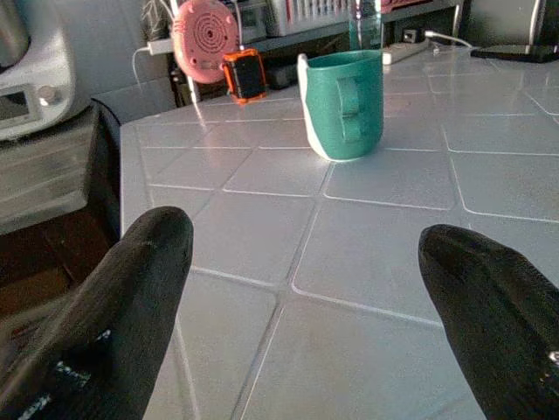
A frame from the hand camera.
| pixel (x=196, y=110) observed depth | 679 mm. |
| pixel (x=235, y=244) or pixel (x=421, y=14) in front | Pixel (x=235, y=244). |
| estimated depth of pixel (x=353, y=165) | 346 mm. |
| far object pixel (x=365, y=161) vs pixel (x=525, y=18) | Pixel (x=525, y=18). |
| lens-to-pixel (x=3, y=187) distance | 484 mm. |
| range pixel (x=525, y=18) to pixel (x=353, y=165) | 786 mm. |
